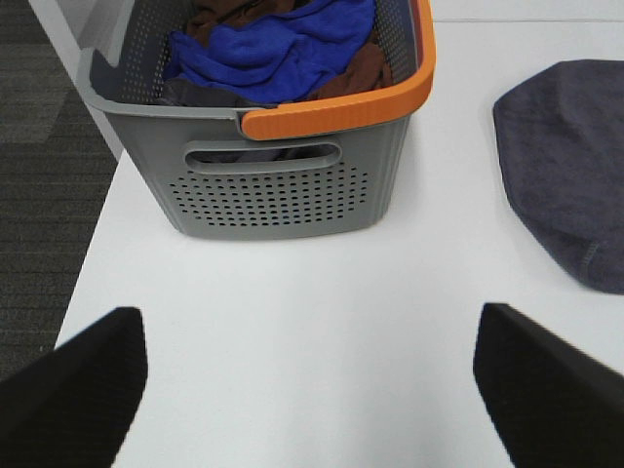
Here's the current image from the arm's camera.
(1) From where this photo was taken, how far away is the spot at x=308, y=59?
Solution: 22.4 inches
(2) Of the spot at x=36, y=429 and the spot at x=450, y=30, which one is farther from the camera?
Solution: the spot at x=450, y=30
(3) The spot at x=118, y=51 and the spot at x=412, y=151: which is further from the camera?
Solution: the spot at x=412, y=151
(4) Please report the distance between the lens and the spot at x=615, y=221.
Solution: 19.1 inches
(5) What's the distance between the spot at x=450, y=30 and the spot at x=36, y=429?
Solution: 27.8 inches
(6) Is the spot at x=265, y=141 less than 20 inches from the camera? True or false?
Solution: true
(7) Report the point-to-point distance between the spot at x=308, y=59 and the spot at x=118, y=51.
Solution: 8.8 inches
